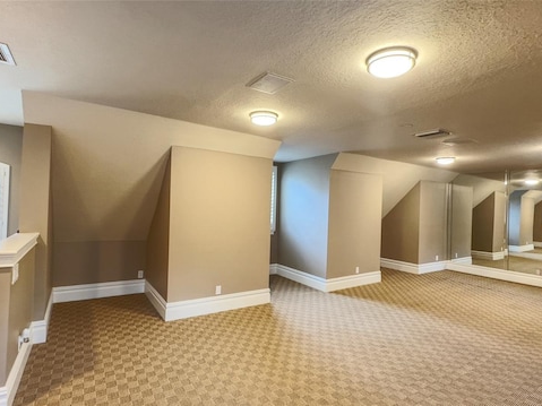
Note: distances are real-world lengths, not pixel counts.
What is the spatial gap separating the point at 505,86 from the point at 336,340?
2925mm

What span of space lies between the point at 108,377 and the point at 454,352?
3440mm

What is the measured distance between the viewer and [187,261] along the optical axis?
412 centimetres

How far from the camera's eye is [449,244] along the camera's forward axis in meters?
7.83

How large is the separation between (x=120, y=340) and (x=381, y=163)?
513 cm

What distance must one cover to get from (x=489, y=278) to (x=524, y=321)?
10.1 feet

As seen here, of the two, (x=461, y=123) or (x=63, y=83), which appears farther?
(x=461, y=123)

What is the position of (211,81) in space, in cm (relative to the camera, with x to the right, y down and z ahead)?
(-48, -97, 249)

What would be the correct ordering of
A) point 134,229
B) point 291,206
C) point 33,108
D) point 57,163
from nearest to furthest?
point 33,108, point 57,163, point 134,229, point 291,206

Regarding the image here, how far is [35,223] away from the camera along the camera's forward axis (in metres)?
3.25

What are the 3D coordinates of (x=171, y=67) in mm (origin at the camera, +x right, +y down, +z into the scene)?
(-722, -983, 2244)

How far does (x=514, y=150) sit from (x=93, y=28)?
5.72m

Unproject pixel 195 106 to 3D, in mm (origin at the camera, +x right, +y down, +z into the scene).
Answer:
(-760, -963, 3105)

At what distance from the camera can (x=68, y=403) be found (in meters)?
2.35

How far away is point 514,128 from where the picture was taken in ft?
11.8

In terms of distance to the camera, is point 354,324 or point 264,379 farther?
point 354,324

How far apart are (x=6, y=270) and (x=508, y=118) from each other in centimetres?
469

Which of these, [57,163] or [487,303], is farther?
[487,303]

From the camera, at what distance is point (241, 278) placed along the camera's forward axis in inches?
181

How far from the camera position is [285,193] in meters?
6.51

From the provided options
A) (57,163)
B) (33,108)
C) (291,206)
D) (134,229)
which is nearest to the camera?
(33,108)

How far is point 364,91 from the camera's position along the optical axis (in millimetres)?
2585

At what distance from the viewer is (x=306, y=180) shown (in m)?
6.00
